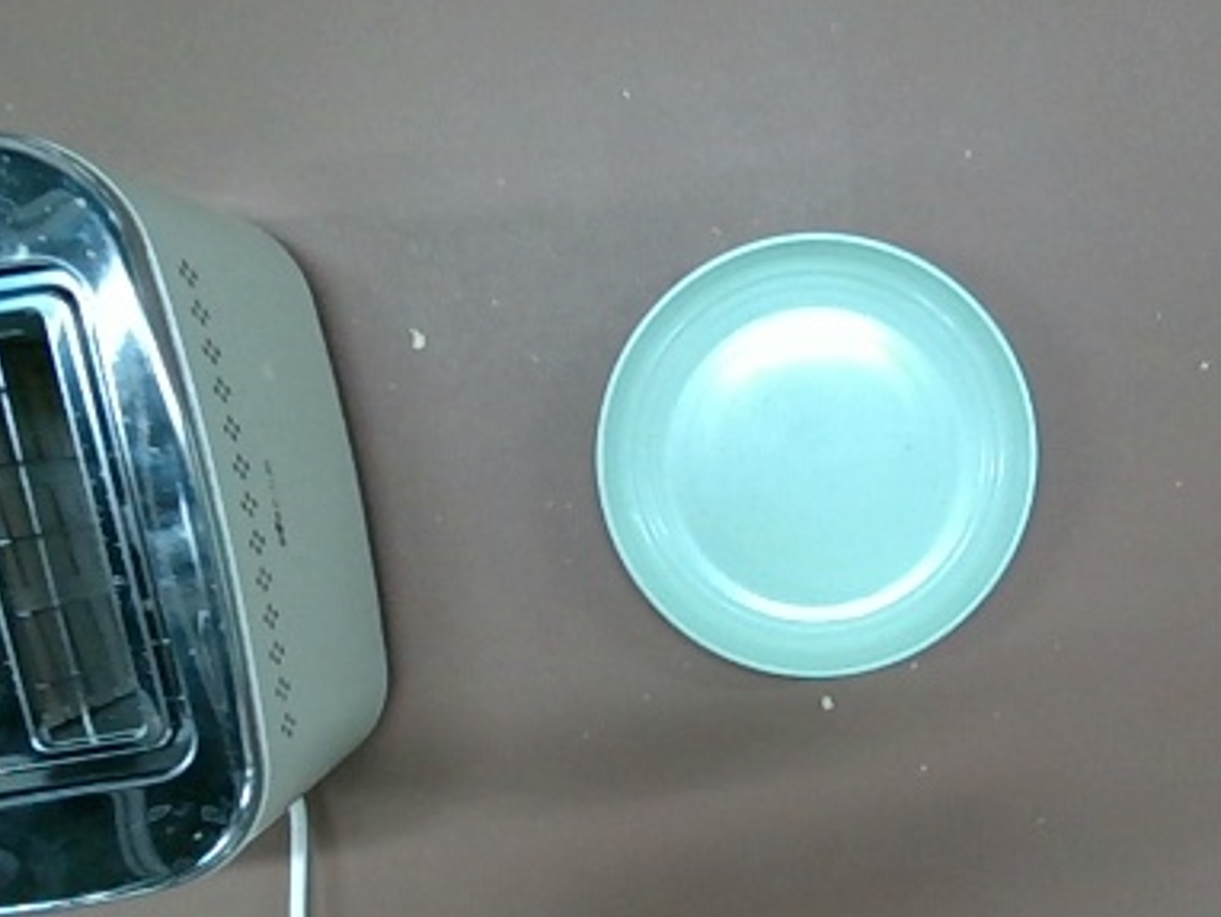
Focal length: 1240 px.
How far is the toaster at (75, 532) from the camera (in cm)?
39.8
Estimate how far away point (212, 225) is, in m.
0.456
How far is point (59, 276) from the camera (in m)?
0.377
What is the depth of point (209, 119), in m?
0.541
